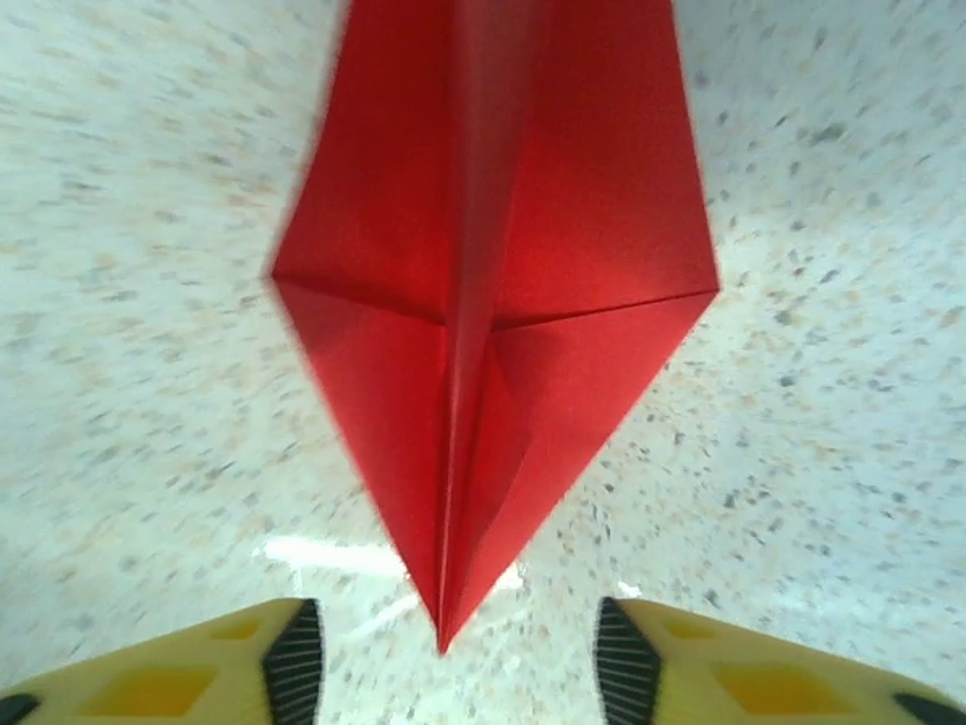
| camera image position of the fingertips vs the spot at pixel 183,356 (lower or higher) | Lower. |
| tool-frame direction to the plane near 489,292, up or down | Up. |
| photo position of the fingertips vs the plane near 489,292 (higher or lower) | Lower. |
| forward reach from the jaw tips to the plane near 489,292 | 2.5 in. |
